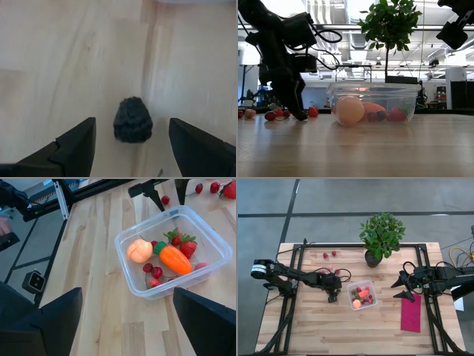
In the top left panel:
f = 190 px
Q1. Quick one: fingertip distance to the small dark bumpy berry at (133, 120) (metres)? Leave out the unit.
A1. 0.004

